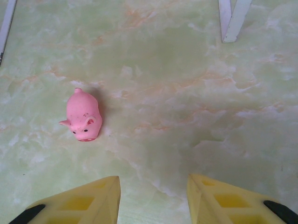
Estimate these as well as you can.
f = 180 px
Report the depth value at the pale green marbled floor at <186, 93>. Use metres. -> Roughly 0.180 metres.
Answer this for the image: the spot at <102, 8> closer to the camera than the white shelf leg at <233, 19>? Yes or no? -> No.
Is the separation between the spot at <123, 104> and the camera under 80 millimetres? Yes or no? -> No.
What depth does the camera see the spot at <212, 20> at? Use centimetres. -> Roughly 19.6 centimetres.
